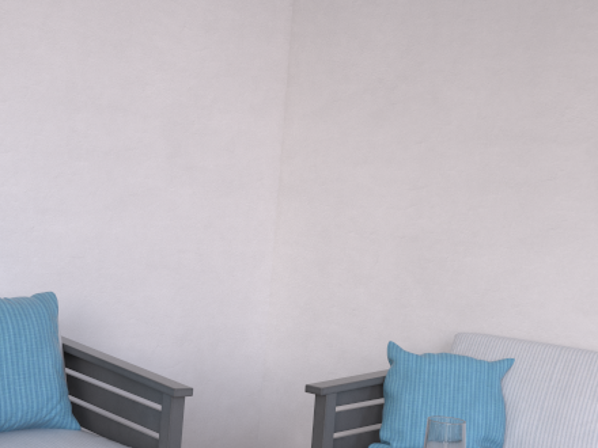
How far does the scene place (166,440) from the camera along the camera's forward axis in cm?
360

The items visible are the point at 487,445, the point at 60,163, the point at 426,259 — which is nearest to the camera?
the point at 487,445

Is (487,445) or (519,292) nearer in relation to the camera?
(487,445)

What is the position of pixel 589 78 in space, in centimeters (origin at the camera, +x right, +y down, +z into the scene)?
(100, -51, 416)

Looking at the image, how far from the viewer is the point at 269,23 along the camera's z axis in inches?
198

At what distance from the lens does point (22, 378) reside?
3.65 m

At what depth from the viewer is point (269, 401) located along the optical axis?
512cm

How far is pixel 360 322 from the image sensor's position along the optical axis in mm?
4806

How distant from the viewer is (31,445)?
11.4 ft

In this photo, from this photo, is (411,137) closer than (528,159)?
No

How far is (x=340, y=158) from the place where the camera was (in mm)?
4912

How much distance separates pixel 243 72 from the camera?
16.2 ft

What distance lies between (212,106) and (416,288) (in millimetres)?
1088

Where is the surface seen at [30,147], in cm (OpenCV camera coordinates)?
(-94, -27, 420)

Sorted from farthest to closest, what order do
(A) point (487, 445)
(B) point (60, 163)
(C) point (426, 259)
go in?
(C) point (426, 259)
(B) point (60, 163)
(A) point (487, 445)

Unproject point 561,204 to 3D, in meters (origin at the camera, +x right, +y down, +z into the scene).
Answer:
(0.92, -0.07, 4.22)

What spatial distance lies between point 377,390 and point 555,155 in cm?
103

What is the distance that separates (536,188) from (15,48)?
6.20 feet

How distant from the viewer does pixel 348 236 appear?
4.87 m

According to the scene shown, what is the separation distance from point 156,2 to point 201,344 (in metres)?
1.38

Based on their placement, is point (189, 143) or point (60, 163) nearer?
point (60, 163)

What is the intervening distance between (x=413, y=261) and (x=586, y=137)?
85 centimetres

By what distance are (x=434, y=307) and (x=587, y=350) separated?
0.76 metres
